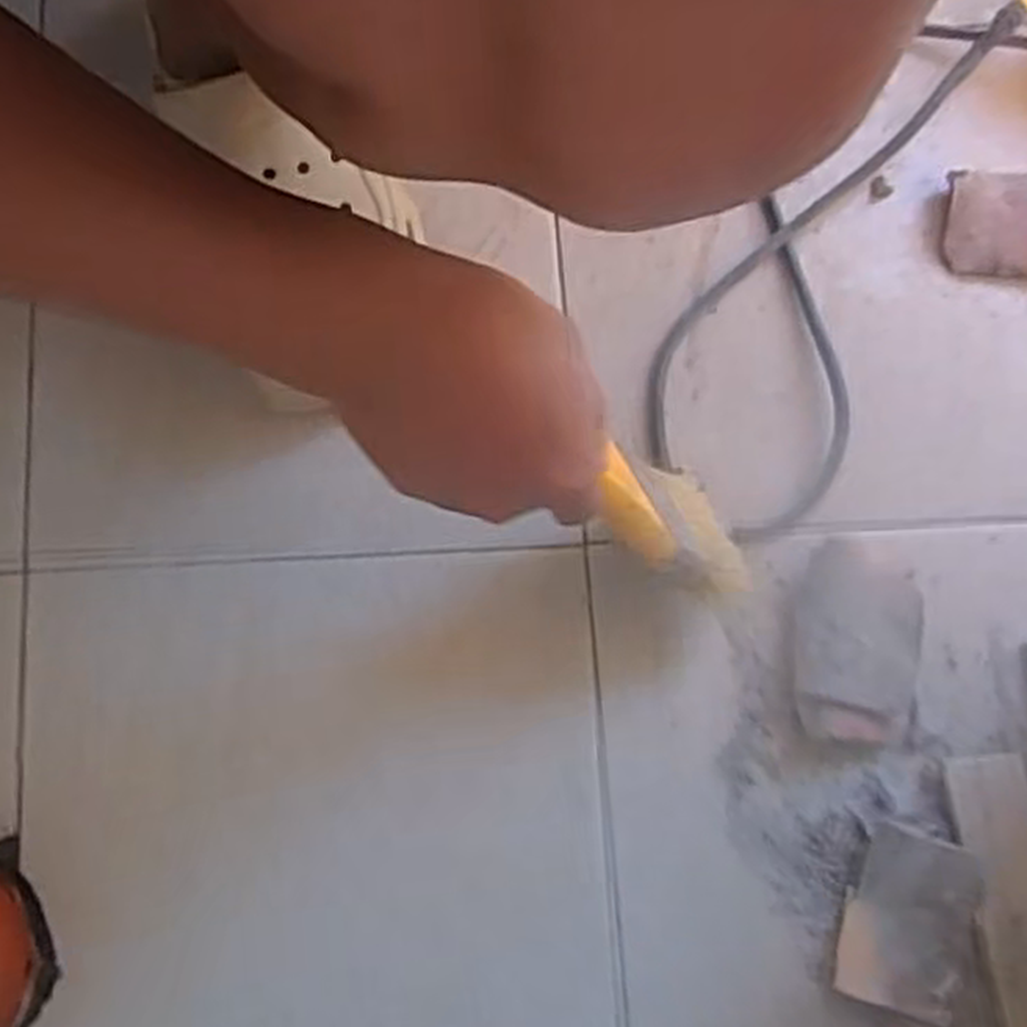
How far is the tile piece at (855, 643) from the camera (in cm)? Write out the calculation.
Edges: (858, 541), (841, 746)
Actual size: about 10.4 cm
Apparent size = sqrt((858 - 841)^2 + (746 - 541)^2) = 206 px
Focal length: about 1070 px
Depth = focal length * actual size / apparent size = 1070 * 10.4 / 206 = 54.0 cm
